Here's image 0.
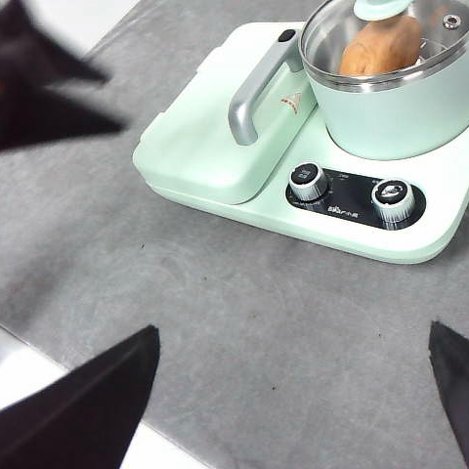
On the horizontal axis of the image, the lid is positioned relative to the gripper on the right.
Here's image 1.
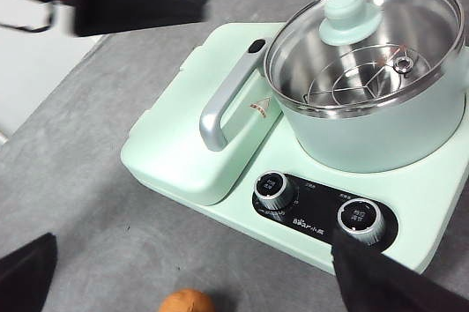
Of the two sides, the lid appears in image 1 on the right.
